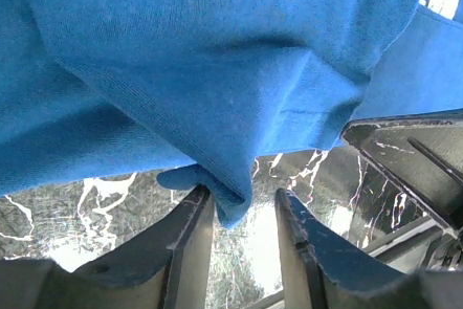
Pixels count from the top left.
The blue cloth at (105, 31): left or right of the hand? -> Left
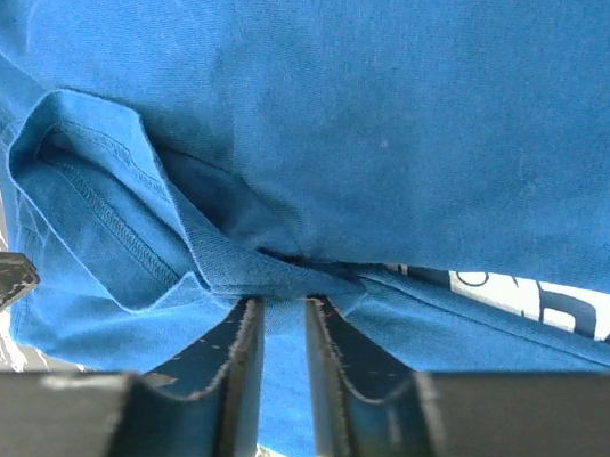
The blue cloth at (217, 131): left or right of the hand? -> Left
